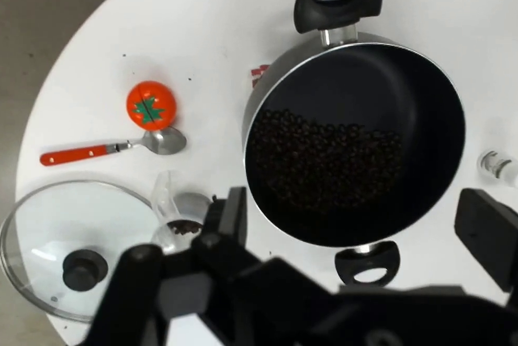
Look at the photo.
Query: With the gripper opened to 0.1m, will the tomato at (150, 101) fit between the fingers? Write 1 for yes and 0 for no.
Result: 1
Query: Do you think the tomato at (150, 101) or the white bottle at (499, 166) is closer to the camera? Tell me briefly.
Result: The closer one is the tomato.
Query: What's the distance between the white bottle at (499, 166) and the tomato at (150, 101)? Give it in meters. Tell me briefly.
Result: approx 0.46m
